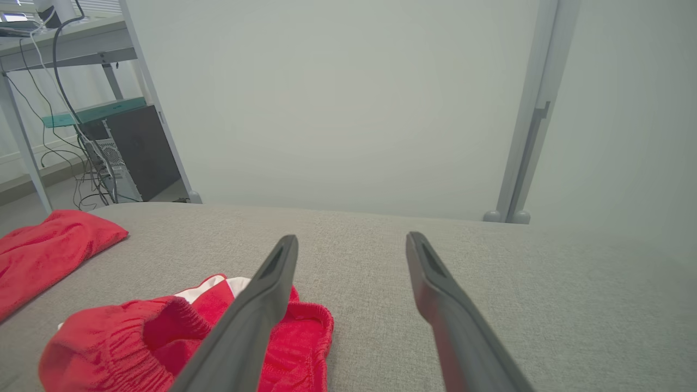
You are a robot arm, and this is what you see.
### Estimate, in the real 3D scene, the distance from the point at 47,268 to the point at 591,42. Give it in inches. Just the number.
36.5

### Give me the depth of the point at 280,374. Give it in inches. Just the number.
8.3

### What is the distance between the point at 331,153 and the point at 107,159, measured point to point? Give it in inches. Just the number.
41.5

